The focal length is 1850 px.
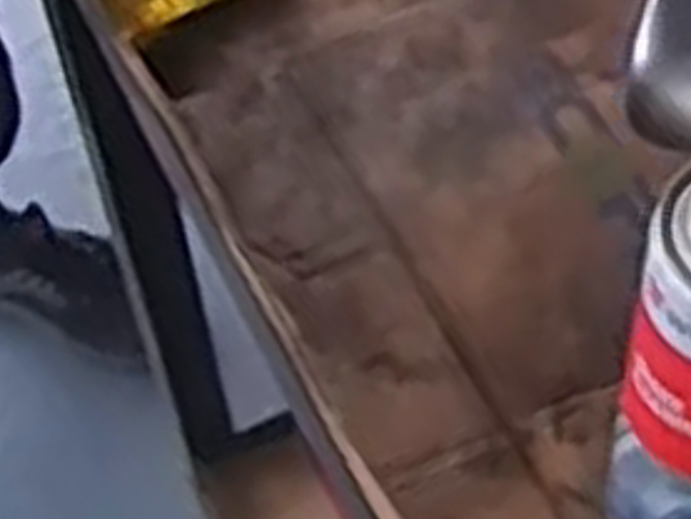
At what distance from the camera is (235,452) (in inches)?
62.06

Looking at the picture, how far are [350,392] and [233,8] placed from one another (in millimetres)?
220

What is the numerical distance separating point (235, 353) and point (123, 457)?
0.19m

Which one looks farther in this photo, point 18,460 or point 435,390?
point 18,460

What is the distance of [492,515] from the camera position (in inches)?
29.34

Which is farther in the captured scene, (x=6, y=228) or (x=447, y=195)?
(x=6, y=228)

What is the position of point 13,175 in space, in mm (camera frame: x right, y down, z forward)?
(-328, -83, 1848)

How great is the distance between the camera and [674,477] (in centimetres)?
66.6

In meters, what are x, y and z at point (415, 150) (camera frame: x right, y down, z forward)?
(0.031, -0.049, 0.833)

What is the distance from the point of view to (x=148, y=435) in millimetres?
1680

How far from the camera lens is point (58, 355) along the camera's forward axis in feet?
5.66

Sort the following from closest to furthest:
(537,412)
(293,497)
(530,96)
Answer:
(537,412), (530,96), (293,497)

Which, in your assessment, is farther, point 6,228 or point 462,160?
point 6,228

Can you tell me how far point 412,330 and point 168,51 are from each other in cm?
19.8

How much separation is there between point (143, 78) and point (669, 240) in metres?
0.33

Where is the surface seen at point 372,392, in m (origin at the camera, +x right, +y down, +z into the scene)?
(0.012, 0.056, 0.776)

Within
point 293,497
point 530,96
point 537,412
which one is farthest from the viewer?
point 293,497

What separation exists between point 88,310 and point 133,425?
0.390ft

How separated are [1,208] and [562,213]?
0.98 m

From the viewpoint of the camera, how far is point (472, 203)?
81.6 centimetres

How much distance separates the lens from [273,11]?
0.89 metres

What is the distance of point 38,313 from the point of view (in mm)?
1723

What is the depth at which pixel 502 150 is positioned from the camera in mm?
831
